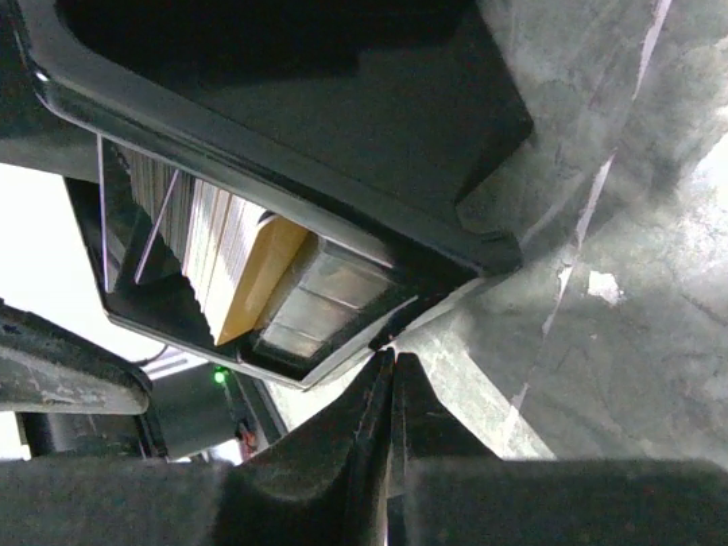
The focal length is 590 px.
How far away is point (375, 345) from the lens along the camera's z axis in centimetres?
13.4

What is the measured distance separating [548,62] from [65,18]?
75 mm

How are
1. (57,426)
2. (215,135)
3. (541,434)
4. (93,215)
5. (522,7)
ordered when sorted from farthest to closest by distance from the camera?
(57,426) > (93,215) > (541,434) > (522,7) > (215,135)

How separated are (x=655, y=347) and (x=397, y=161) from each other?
0.054 meters

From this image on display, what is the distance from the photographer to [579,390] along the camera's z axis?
11.7 centimetres

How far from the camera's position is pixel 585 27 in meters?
0.094

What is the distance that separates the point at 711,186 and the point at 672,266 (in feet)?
0.048

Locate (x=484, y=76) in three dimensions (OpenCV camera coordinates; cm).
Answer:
(2.3, -3.7, 10.9)

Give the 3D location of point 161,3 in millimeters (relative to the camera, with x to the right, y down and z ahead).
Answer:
(-29, -38, 87)

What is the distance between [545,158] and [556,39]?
21 millimetres

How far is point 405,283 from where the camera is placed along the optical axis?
101 millimetres

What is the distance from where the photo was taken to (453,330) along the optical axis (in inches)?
6.21

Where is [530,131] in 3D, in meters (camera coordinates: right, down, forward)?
(0.032, -0.027, 0.111)

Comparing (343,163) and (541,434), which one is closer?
(343,163)

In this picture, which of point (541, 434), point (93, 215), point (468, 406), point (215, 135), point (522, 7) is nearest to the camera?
point (215, 135)

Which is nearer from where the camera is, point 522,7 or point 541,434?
point 522,7

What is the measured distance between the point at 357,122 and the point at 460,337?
0.079 metres

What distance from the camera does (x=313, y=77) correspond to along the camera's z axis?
0.092 meters

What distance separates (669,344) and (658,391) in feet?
0.033

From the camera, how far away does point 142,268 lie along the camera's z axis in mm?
173

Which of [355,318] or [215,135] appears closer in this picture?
[215,135]

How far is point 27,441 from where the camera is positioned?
1.235 feet

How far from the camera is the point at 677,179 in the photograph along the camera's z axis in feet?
0.280
